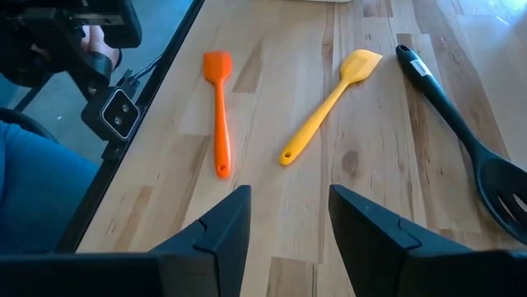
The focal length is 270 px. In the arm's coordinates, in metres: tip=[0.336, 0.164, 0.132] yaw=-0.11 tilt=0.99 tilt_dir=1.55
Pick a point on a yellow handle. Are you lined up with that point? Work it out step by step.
Yellow handle: pixel (299, 141)
Where the gripper would land if lowered vertically: (302, 267)
Offset right in the picture ≈ 0.005 m
Offset up in the picture ≈ 0.121 m
Picture right, in the arm's axes = (cos(yaw), sin(yaw)) = (cos(-0.11), sin(-0.11)) = (0.994, -0.110)
Picture up, in the arm's axes = (-sin(yaw), cos(yaw)) = (0.110, 0.994)
Move = offset right × picture right + offset up × picture up = 0.005 × (0.994, -0.110) + 0.121 × (0.110, 0.994) = (0.018, 0.120) m
Target = tip + move = (0.336, 0.164) + (0.018, 0.120) = (0.354, 0.284) m
Length of the move = √(0.018² + 0.120²) = 0.121 m
Lined up (within 0.02 m)? 0.121 ≥ 0.02, so no
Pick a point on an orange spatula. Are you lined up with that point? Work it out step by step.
Orange spatula: pixel (218, 61)
Where the gripper would land if lowered vertically: (302, 267)
Offset right in the picture ≈ -0.096 m
Offset up in the picture ≈ 0.261 m
Picture right, in the arm's axes = (cos(yaw), sin(yaw)) = (cos(-0.11), sin(-0.11)) = (0.994, -0.110)
Picture up, in the arm's axes = (-sin(yaw), cos(yaw)) = (0.110, 0.994)
Move = offset right × picture right + offset up × picture up = -0.096 × (0.994, -0.110) + 0.261 × (0.110, 0.994) = (-0.067, 0.270) m
Target = tip + move = (0.336, 0.164) + (-0.067, 0.270) = (0.269, 0.434) m
Length of the move = √((-0.067)² + 0.270²) = 0.278 m
Lined up (within 0.02 m)? 0.278 ≥ 0.02, so no
